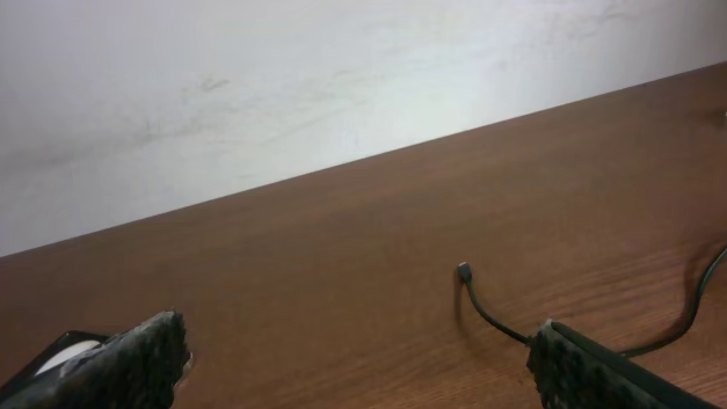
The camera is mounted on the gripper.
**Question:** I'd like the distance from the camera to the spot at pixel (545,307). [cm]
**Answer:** It's roughly 30.1 cm from the lens.

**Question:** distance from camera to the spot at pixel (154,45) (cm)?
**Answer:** It's roughly 49.5 cm from the lens.

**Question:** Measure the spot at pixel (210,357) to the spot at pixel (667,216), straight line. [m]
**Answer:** Around 0.452 m, point to point.

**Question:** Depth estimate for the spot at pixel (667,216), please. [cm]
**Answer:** Looks like 36.6 cm.

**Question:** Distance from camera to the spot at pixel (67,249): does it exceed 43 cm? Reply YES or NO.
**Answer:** YES

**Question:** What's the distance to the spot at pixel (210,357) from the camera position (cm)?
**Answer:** I'd estimate 32.5 cm.

